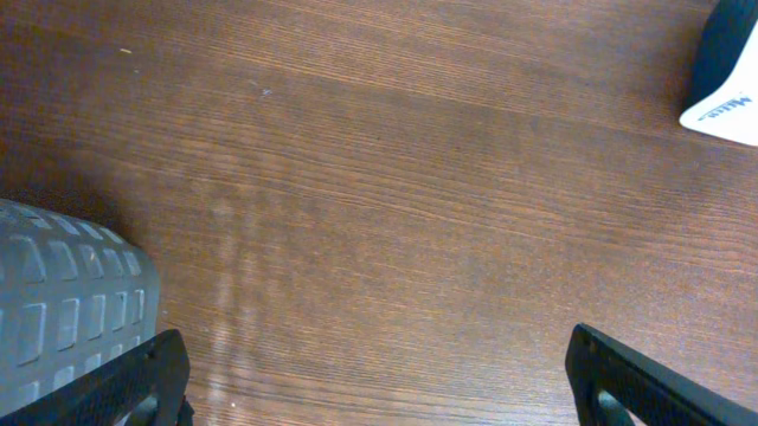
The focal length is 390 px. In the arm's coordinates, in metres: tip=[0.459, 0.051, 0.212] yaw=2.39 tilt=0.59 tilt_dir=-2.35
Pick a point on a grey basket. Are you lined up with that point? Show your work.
Grey basket: pixel (79, 285)
Spot straight below the gripper: (374, 292)
Offset right in the image: about -0.160 m
Offset up in the image: about 0.009 m
Image right, in the arm's axes = (cos(yaw), sin(yaw)) = (cos(2.39), sin(2.39)) = (-0.731, 0.683)
Image up, in the arm's axes = (-sin(yaw), cos(yaw)) = (-0.683, -0.731)
Move = offset right * image right + offset up * image up = -0.160 * (-0.731, 0.683) + 0.009 * (-0.683, -0.731) = (0.111, -0.116) m
Target = tip + move = (0.459, 0.051) + (0.111, -0.116) = (0.570, -0.065) m
Length of the move = sqrt(0.111^2 + (-0.116)^2) = 0.161 m
Lined up (within 0.02 m)? 0.161 >= 0.02, so no
